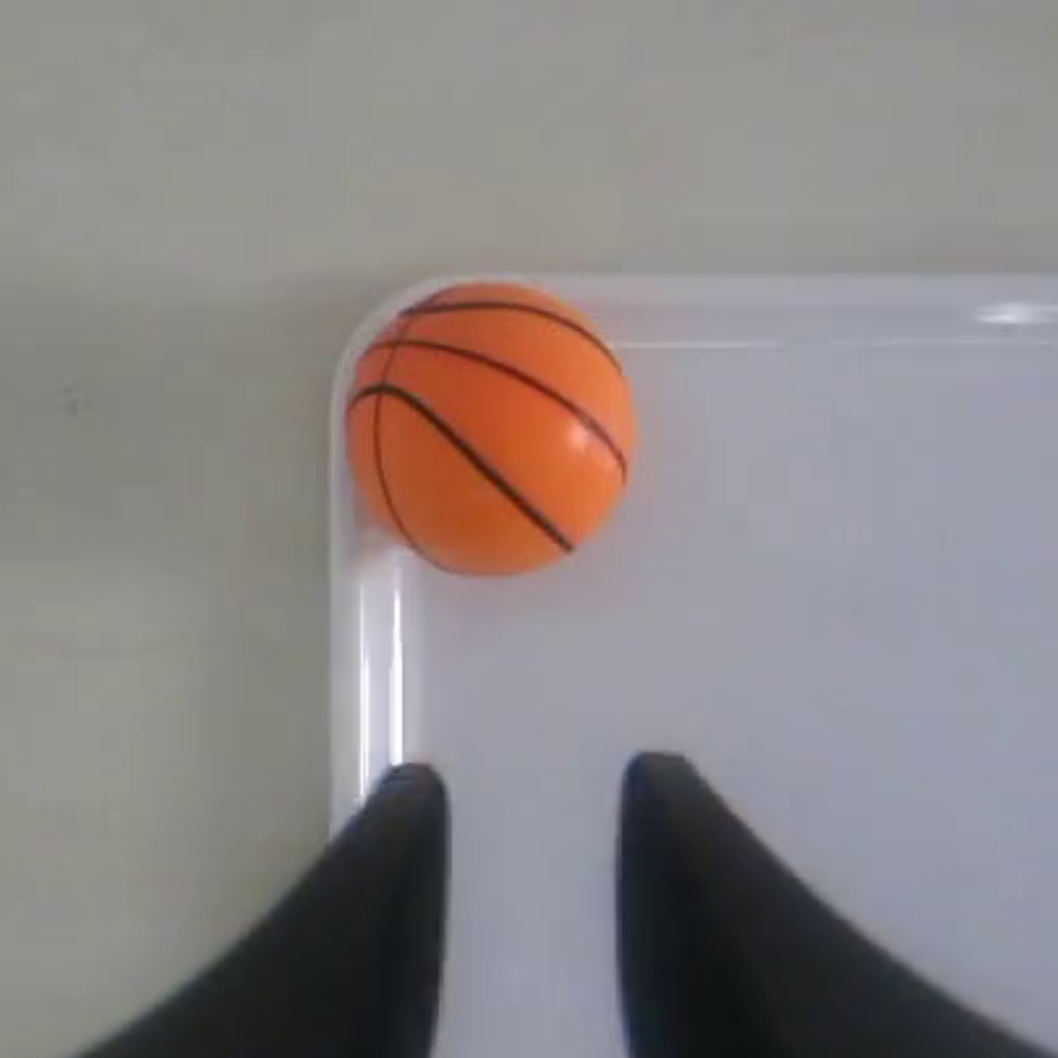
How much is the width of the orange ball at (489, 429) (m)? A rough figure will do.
0.06
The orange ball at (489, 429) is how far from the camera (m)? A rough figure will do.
0.24
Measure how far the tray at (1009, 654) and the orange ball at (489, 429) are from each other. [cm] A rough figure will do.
14
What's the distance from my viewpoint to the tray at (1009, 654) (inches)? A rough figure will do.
12
